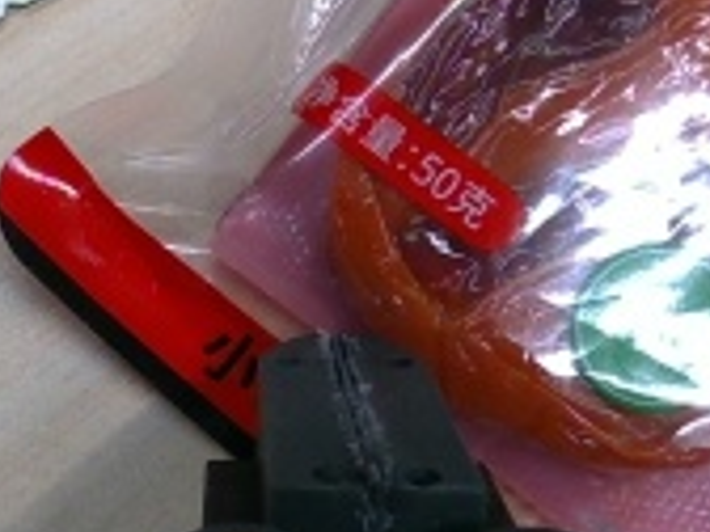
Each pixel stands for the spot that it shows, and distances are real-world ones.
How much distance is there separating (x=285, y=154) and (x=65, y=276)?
0.03m

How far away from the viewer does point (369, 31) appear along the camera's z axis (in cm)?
11.3

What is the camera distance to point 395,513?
0.244 feet

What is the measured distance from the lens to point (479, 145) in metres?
0.10

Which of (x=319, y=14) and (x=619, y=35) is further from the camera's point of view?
(x=319, y=14)

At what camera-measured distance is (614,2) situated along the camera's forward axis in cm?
10.4

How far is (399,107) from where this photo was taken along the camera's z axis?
0.327ft

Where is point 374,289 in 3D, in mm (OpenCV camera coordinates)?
(2, 3, 97)

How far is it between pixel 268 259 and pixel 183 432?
0.03 meters

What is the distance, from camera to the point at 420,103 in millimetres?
100

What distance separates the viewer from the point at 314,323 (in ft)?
0.33

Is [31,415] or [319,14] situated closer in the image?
[31,415]

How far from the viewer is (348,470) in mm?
76

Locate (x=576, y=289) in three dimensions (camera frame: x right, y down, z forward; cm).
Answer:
(2.2, 0.3, 9.5)

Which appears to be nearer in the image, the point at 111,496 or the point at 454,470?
the point at 454,470

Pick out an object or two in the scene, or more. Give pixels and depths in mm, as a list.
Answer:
- packet (627, 209): 97 mm

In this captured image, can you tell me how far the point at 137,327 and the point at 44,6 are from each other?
2.05 inches
